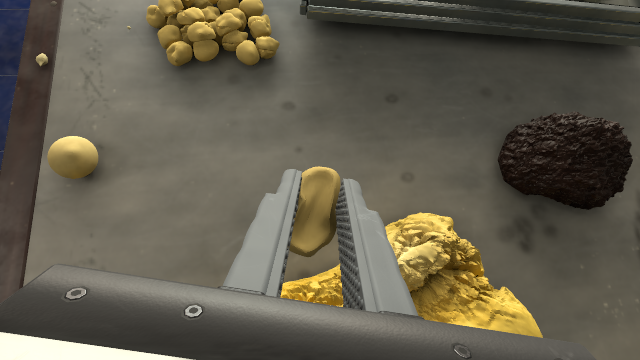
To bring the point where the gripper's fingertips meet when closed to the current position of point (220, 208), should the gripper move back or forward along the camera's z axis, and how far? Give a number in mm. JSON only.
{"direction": "forward", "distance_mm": 148}

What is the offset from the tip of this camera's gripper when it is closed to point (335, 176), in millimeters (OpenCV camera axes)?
(11, -10, 6)

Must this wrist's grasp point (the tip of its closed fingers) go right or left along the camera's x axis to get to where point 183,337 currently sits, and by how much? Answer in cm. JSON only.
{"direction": "left", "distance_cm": 2.6}

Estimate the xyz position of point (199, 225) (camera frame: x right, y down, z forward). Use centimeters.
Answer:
(-13.0, 4.9, 34.9)

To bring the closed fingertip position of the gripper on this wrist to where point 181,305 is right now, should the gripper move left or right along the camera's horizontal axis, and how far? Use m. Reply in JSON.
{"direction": "left", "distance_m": 0.029}

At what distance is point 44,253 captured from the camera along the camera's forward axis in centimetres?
32.8

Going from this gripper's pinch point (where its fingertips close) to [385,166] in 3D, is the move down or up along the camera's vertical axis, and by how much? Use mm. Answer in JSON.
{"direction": "up", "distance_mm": 24}

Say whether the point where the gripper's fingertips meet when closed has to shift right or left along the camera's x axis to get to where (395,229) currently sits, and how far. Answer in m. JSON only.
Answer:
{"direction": "right", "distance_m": 0.080}

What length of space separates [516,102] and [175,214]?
0.450 metres

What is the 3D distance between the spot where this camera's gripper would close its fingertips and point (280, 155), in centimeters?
18.2

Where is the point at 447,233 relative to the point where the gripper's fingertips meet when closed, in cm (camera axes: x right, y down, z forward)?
(12.0, 4.3, 9.5)

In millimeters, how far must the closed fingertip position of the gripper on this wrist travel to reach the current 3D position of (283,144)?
188

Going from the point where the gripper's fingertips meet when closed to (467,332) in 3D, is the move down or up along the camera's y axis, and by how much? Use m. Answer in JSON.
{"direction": "down", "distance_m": 0.029}

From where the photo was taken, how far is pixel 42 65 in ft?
1.264

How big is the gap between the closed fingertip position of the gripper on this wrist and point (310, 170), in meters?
0.019

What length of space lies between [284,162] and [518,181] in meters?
0.276

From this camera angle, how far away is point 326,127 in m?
0.396

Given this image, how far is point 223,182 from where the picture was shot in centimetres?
36.5

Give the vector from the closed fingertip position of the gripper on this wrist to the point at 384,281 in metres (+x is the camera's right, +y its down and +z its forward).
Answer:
(0.022, 0.026, -0.101)

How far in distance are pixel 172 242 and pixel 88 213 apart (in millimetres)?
95
